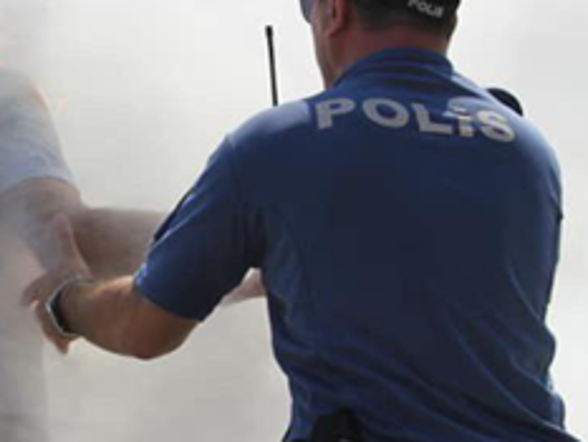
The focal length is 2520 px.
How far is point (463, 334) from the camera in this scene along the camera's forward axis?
344 cm

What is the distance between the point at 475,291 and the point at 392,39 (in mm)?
407

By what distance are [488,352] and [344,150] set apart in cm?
34

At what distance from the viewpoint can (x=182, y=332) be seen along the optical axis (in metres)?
3.55

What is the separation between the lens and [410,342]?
11.2ft

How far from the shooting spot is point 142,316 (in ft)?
11.7

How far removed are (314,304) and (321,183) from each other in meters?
0.17

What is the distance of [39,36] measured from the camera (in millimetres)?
5269

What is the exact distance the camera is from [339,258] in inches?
135

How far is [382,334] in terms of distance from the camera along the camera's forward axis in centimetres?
341

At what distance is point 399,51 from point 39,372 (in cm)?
119

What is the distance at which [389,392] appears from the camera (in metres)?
3.41

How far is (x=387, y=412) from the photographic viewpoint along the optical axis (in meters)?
3.41

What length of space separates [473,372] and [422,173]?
28 centimetres

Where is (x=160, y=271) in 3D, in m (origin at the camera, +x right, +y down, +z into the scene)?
(-0.19, 0.07, 3.52)

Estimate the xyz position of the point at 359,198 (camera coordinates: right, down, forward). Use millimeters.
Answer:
(88, -31, 3420)

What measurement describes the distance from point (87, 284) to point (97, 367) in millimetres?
1571

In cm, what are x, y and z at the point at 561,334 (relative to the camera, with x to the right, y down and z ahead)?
(70, 30, 666)
